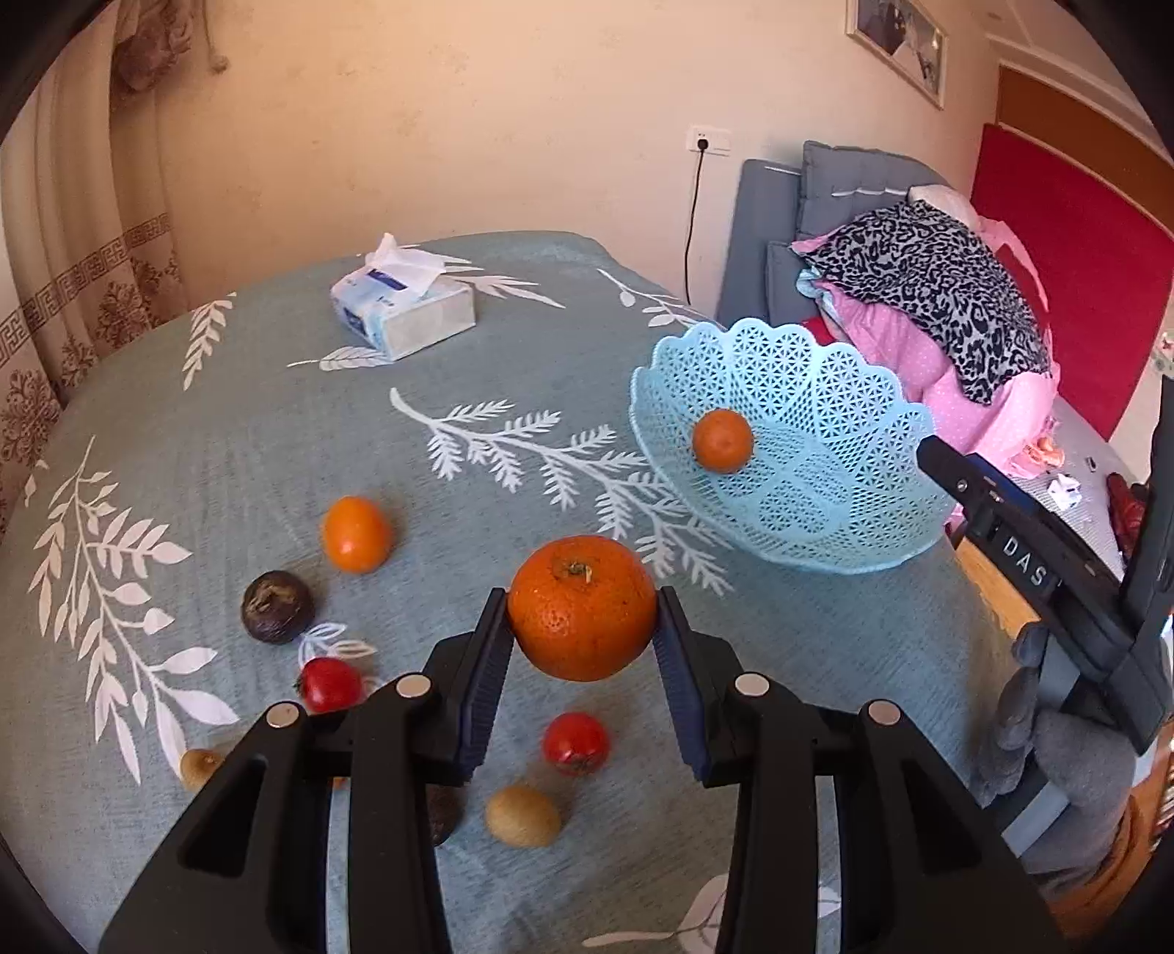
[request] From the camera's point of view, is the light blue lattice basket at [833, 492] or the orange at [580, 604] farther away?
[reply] Probably the light blue lattice basket.
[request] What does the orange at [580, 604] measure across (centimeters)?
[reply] Close to 3.7 cm.
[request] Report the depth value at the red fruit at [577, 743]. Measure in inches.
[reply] It's about 6.0 in away.
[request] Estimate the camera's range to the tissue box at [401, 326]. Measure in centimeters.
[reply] Depth: 33.6 cm.
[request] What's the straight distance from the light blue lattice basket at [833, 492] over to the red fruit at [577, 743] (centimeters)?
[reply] 23.1 cm or so.
